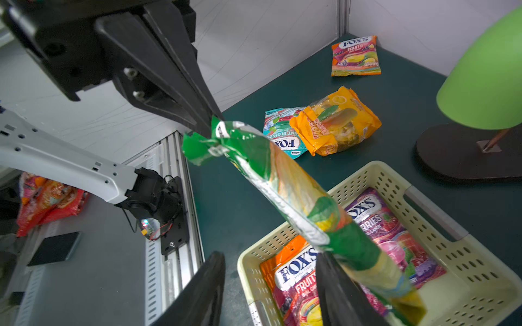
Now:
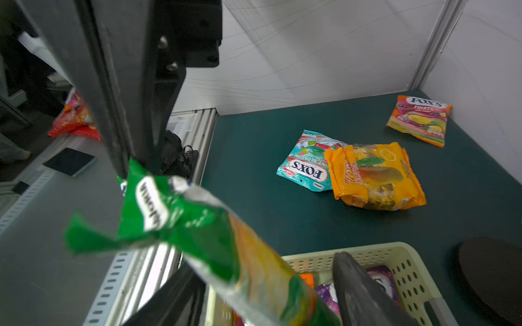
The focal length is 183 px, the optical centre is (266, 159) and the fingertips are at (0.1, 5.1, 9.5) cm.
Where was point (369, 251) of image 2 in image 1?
[351, 181]
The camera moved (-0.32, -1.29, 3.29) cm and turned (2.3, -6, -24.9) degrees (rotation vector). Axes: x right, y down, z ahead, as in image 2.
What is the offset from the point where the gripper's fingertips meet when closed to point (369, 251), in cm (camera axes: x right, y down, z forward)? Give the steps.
Match in image 1: (351, 181)
Lens distortion: small, but non-square pixels can throw off triangulation
Depth: about 27.5 cm
Right of the camera: about 15.4 cm
Down from the camera: about 13.0 cm
From the fingertips = (right, down, depth) - fingertips = (15.4, 13.0, 27.5) - (0.1, 5.1, 9.5) = (15.3, 7.9, 18.0) cm
Between the fingers? no
